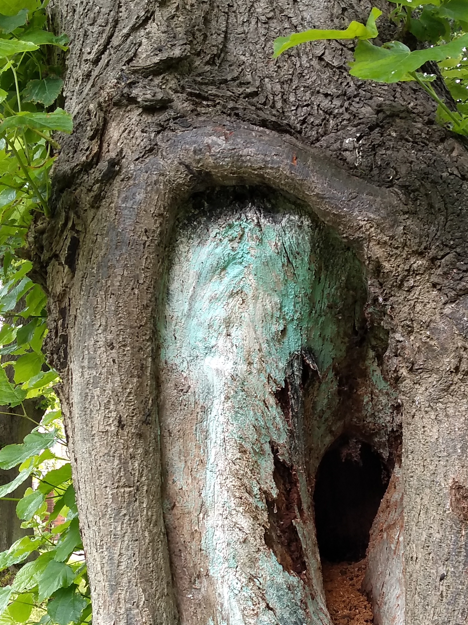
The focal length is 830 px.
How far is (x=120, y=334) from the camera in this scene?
5.61ft

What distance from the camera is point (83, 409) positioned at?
1.73 meters

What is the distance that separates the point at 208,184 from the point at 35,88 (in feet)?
1.84

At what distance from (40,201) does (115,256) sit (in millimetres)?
316

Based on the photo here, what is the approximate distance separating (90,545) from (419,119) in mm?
1111

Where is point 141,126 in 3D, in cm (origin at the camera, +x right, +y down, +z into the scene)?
(-19, -38, 178)

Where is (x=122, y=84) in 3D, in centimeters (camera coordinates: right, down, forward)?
(-23, -46, 181)

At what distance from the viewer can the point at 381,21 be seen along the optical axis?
1.91 metres

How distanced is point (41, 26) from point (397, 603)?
1617 millimetres

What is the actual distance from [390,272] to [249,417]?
412mm

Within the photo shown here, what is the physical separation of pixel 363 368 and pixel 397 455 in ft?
0.76

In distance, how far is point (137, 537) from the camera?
1604 mm

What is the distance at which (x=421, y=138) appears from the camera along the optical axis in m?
1.72

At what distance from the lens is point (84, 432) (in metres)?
1.71

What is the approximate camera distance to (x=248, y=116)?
1797 millimetres

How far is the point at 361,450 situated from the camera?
7.15ft

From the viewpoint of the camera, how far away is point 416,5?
1.77 m

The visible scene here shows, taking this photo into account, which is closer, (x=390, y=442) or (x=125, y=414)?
(x=125, y=414)

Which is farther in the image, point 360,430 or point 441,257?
point 360,430

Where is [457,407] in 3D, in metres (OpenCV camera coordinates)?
(0.42, 0.18, 1.50)
